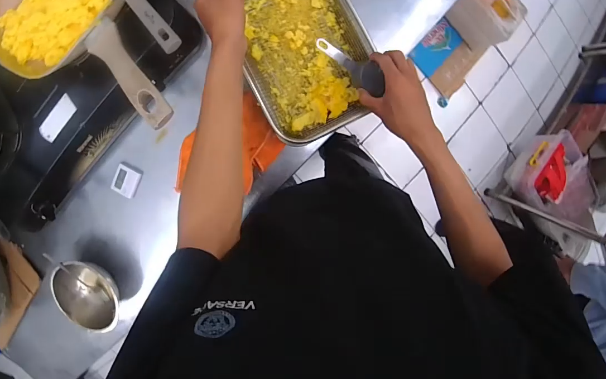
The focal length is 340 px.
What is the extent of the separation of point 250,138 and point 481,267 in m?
0.424

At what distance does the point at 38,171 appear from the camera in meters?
0.515

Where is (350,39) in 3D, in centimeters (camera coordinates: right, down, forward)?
(8.9, -26.5, 56.7)

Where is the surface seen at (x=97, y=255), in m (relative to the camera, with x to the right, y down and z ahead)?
(-0.454, 0.163, 0.661)

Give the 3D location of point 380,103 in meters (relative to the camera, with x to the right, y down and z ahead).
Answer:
(0.113, -0.120, 0.471)

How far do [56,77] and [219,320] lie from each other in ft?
1.683

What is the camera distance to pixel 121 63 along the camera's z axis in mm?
341

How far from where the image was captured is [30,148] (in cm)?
50.6

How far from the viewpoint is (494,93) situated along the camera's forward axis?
58.98 inches

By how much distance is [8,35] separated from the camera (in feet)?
1.185

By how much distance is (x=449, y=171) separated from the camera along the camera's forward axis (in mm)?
425

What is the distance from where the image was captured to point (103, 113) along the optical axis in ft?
1.664

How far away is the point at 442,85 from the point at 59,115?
1498 mm

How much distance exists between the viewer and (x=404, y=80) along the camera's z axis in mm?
451

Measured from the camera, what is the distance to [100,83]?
0.478 m

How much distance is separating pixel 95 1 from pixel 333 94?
416 mm
